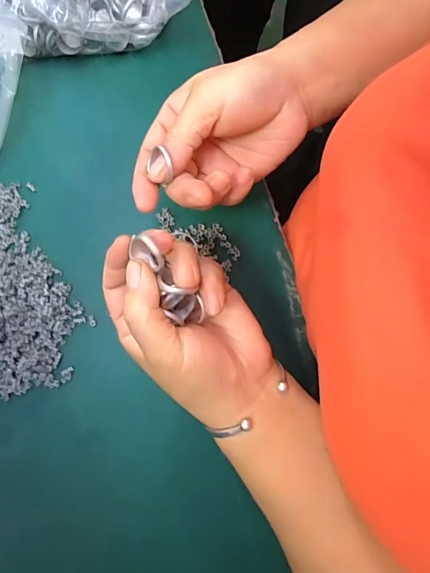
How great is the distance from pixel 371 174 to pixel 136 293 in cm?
13.2

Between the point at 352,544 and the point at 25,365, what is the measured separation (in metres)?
0.221

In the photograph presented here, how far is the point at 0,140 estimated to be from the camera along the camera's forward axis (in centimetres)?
28.5

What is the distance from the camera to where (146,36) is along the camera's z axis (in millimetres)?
298

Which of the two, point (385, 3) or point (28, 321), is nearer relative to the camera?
point (385, 3)

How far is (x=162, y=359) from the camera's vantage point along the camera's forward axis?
218 mm

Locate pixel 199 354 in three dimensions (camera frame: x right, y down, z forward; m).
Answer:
(-0.010, 0.033, 0.221)

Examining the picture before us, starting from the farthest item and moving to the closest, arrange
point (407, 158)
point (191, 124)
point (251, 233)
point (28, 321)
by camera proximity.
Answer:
1. point (251, 233)
2. point (28, 321)
3. point (191, 124)
4. point (407, 158)

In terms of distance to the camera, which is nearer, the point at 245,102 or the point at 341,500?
the point at 245,102

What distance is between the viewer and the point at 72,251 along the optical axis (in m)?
0.304

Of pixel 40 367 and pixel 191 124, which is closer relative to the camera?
pixel 191 124

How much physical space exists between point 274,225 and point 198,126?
128mm

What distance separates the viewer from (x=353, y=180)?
0.209 metres

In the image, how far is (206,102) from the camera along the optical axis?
21.1cm

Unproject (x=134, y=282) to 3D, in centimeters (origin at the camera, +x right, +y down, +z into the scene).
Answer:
(-4.4, -0.4, 21.3)

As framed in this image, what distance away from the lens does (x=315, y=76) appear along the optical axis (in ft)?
0.758

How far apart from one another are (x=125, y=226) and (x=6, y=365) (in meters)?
0.133

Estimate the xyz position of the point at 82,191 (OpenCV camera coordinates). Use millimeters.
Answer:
(-109, -79, 311)

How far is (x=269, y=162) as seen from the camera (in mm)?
249

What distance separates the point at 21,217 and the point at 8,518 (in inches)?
8.15

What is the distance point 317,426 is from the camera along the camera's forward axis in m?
0.254

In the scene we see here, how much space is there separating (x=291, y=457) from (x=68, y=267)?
7.63 inches

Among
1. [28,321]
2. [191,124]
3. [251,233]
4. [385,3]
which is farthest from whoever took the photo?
[251,233]
